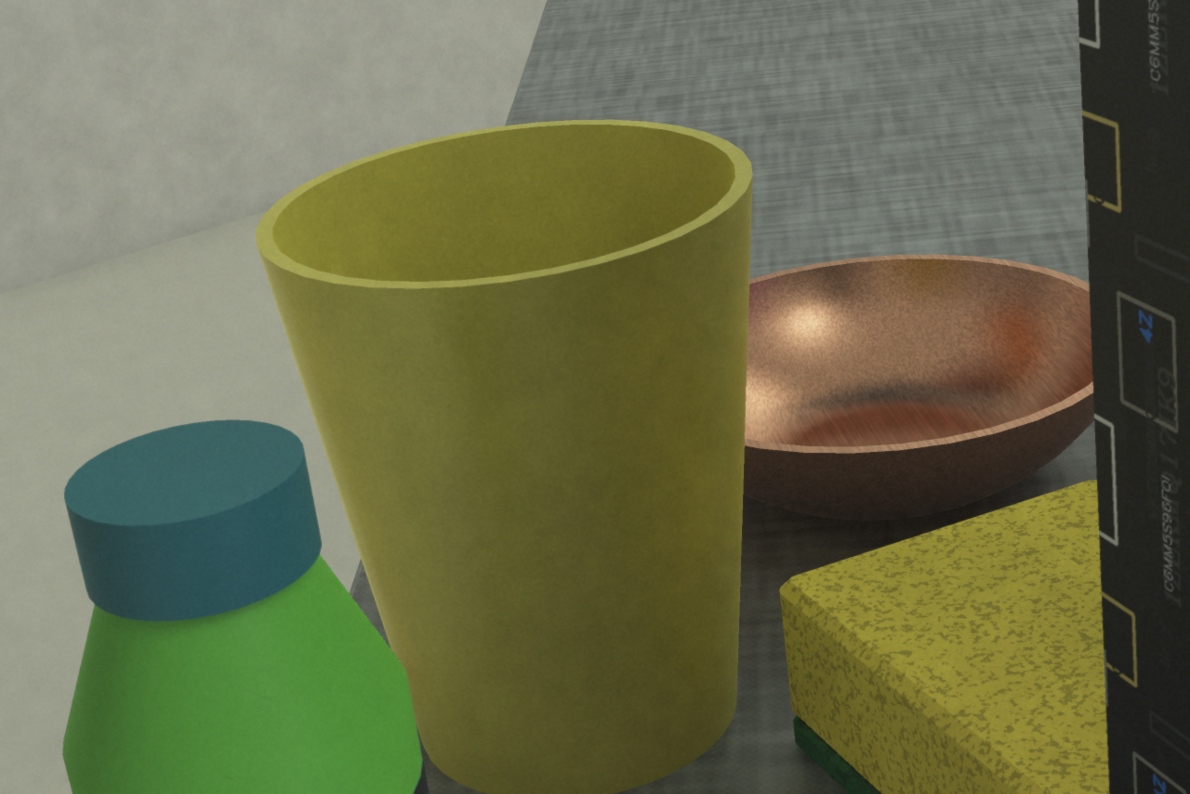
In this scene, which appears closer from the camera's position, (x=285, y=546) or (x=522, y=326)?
(x=285, y=546)

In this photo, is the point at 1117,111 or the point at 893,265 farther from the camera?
the point at 893,265

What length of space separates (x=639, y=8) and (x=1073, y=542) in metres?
0.58

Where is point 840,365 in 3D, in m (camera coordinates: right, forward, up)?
(0.060, 0.554, 0.008)

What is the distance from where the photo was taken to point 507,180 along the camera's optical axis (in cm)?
43.9

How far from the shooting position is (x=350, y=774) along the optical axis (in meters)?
0.28

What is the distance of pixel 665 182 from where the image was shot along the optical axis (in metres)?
0.43

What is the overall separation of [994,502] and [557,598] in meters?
0.14

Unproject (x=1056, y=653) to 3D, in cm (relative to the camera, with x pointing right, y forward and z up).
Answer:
(7.6, 37.2, -4.2)

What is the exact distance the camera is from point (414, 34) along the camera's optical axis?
3.68 metres

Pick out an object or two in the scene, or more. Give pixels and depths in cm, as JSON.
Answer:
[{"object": "bowl", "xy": [910, 382], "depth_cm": 54.9}]

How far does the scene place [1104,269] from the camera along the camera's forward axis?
0.887 feet

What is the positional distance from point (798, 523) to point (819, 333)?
7.1 cm

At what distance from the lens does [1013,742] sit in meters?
0.35

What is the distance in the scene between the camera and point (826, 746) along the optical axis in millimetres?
407

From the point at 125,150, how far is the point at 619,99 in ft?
8.95

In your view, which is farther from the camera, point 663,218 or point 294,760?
point 663,218

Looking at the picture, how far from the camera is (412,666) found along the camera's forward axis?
0.41 m
